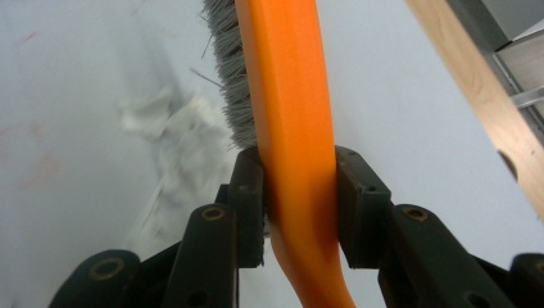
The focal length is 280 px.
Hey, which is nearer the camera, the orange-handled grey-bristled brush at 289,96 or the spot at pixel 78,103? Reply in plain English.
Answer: Looks like the orange-handled grey-bristled brush at 289,96.
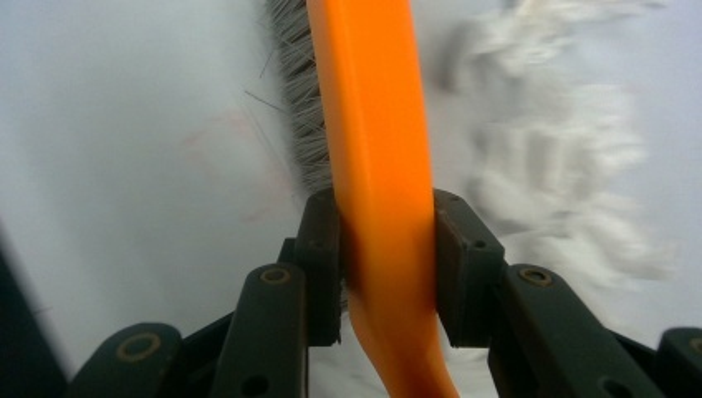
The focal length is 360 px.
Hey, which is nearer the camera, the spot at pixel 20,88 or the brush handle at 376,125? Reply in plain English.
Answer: Looks like the brush handle at 376,125.
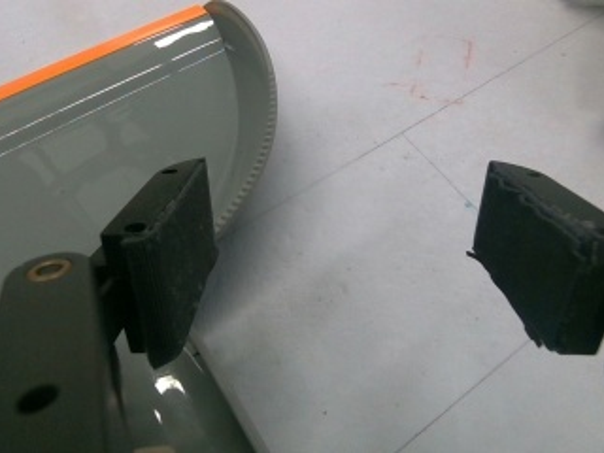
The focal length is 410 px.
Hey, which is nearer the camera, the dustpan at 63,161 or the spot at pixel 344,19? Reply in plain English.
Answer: Looks like the dustpan at 63,161.
